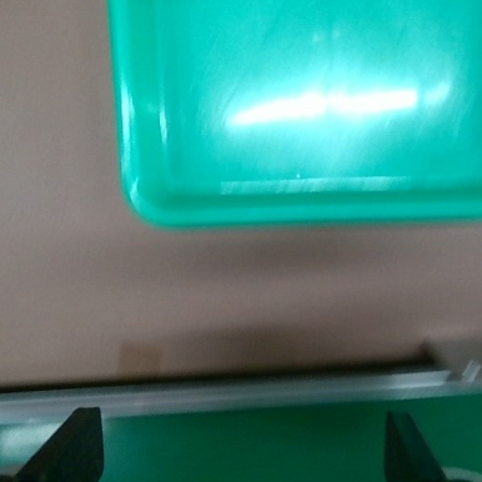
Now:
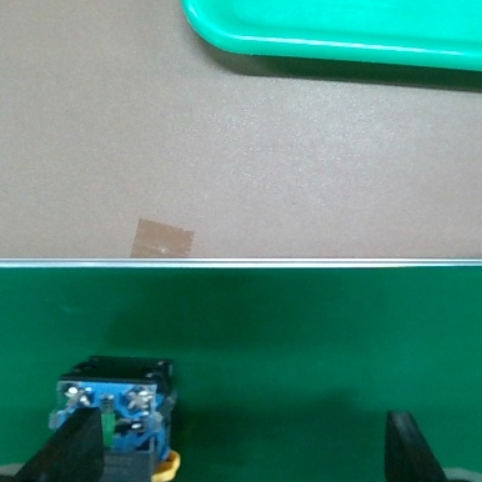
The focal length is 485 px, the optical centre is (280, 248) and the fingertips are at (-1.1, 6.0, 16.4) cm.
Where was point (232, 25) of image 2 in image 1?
[166, 203]
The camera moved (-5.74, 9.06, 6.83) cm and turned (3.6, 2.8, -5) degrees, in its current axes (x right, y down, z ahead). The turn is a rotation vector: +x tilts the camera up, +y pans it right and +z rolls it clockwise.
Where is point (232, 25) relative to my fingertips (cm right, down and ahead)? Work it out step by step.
Match in image 1: (166, 203)
Lens distortion: small
With the camera's turn undone = (166, 203) rotated by (-3.6, -2.8, 5) degrees = (144, 222)
Disparity in y = 222 - 25 = 197 px
Pixels from centre = 222 - 248 = -26 px
Depth = (focal length * move down - pixels from centre * move ahead) / disparity = (485 * 9.06 - (-26) * 6.83) / 197 = (4394.1 - (-177.58)) / 197 = 4571.68 / 197 = 23.2 cm
Right of the camera = (x - centre x) * depth / focal length = (232 - 280) * 23.2 / 485 = -2.3 cm
Down from the camera = (y - centre y) * depth / focal length = (25 - 248) * 23.2 / 485 = -10.7 cm
Offset = (right, down, depth) - fingertips = (-2.3, -10.7, 23.2) - (-1.1, 6.0, 16.4) = (-1.2, -16.7, 6.8) cm
Is that point where the fingertips would close? no
